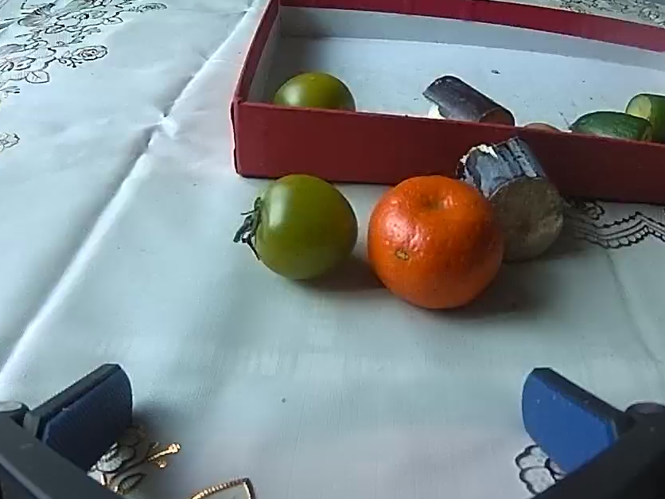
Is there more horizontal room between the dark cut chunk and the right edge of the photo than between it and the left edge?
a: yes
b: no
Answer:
b
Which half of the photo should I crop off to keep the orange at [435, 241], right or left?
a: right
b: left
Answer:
b
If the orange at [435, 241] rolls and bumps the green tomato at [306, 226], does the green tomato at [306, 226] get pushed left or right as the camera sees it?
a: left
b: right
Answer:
a
